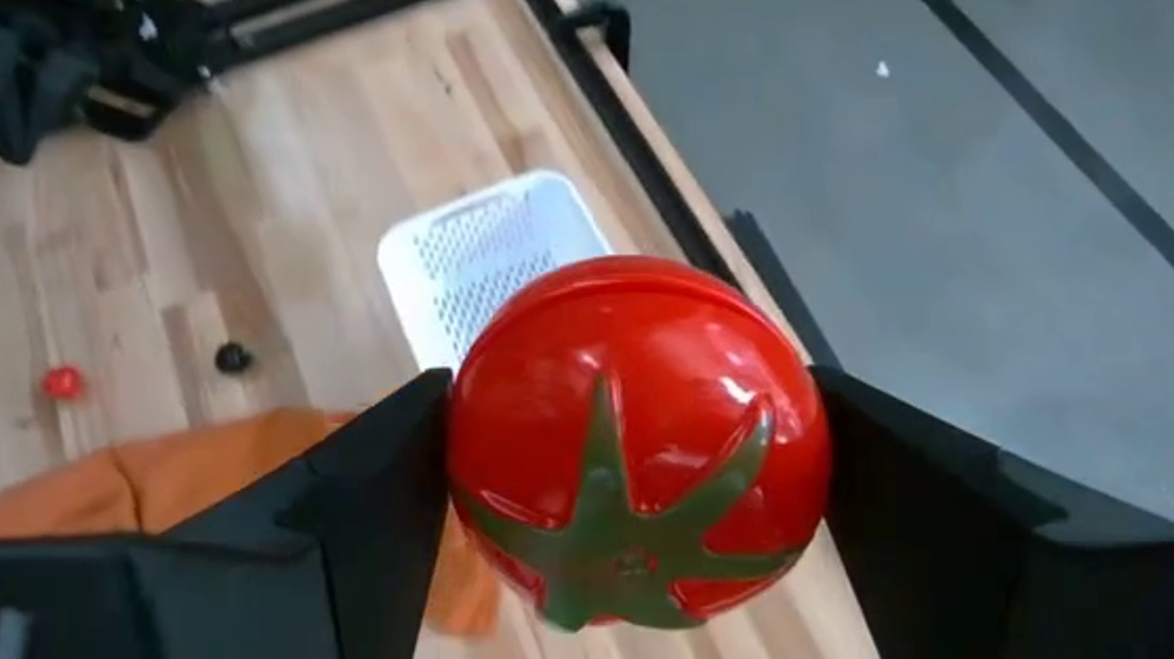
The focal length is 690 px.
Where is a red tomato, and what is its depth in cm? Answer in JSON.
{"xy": [636, 436], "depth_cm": 8.2}
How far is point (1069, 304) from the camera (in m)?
1.485
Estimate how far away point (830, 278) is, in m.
1.505
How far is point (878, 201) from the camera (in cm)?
158.8
